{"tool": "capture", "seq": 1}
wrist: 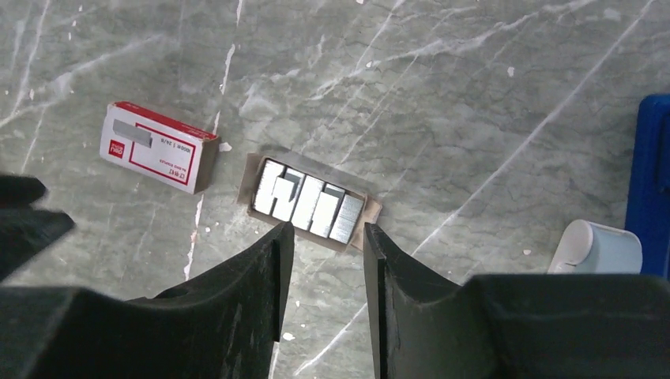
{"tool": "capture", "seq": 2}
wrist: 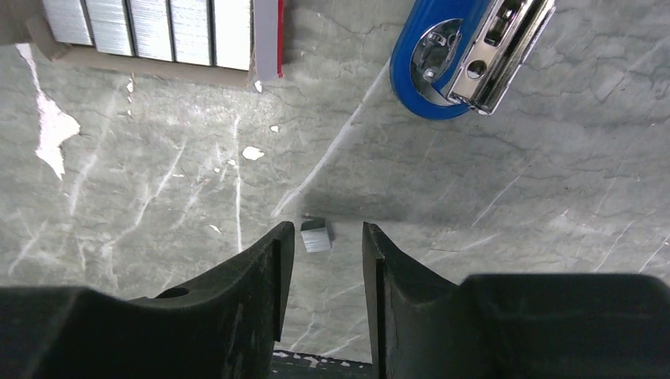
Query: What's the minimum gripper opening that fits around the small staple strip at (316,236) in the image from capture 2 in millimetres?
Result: 13 millimetres
